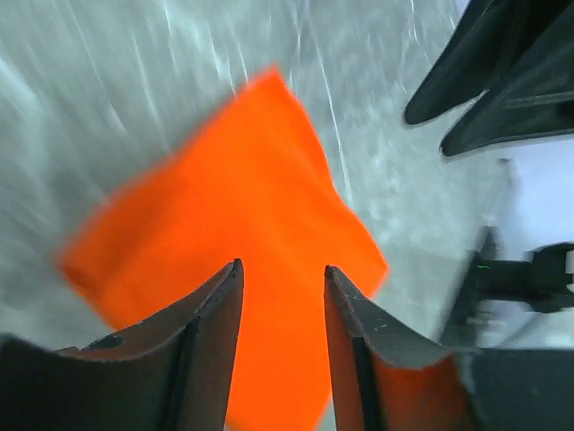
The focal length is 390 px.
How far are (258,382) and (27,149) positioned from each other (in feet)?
0.65

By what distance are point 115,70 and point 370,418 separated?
0.25 metres

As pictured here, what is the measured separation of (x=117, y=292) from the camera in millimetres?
216

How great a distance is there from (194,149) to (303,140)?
9.9 cm

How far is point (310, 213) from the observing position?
1.054 feet

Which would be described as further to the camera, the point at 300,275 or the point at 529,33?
the point at 300,275

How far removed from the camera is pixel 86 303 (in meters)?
0.22

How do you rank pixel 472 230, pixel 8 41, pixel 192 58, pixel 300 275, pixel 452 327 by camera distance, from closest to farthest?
pixel 8 41
pixel 192 58
pixel 300 275
pixel 452 327
pixel 472 230

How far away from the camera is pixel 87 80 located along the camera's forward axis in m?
0.23

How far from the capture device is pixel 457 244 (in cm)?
56.8

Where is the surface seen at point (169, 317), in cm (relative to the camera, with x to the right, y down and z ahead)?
(-2.7, 2.4, 9.2)

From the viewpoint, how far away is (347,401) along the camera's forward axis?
78 millimetres

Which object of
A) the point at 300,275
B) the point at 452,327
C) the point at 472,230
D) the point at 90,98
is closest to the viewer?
the point at 90,98

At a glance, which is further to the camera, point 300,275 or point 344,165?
point 344,165

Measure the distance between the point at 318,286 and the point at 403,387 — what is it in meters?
0.27

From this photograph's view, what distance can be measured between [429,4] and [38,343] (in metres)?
0.60

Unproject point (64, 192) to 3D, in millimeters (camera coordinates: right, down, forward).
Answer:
(-121, -12, 216)

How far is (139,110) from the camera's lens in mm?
249

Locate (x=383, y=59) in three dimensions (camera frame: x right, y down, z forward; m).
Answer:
(0.112, -0.181, 0.454)

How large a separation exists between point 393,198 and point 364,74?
0.463ft

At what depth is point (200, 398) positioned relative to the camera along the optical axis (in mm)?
86

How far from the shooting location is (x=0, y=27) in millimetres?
202

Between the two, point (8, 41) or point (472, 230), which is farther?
point (472, 230)
